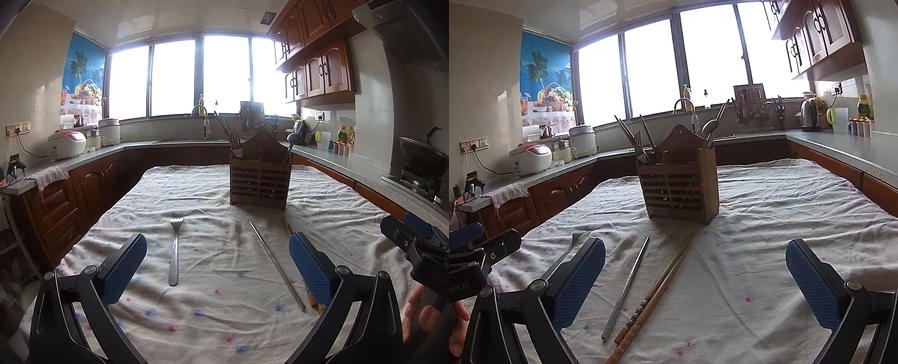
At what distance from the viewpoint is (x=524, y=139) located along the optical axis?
152.4 cm

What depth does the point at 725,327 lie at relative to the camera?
16.6 centimetres

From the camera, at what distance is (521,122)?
150.5 cm

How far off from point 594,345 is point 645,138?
2.075m

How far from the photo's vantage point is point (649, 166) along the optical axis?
0.427 metres

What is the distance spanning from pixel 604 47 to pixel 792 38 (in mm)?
2076

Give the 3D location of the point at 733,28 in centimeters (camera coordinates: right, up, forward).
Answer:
(58.9, 160.8, 177.9)

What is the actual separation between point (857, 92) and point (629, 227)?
1549mm

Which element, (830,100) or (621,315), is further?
(830,100)

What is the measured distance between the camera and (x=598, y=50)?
2.206 meters

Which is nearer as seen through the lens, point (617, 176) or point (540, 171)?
point (540, 171)

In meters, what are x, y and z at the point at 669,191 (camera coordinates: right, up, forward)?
(-0.007, -0.018, 0.417)

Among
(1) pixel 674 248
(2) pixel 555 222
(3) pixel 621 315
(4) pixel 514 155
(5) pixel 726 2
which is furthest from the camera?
(5) pixel 726 2

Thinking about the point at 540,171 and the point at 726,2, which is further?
the point at 726,2

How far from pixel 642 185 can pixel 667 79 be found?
1993 mm

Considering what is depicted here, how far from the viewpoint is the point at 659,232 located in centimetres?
38.8

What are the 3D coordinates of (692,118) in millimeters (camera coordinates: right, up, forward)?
(160, 554, 1823)

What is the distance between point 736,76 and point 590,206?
193.0 cm

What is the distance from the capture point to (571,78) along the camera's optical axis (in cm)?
225.7

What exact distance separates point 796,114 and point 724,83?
0.786 m

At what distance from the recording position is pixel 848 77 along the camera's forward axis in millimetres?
1020

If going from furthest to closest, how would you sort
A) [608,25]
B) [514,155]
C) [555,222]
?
1. [608,25]
2. [514,155]
3. [555,222]

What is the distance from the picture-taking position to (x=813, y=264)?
7.5 centimetres
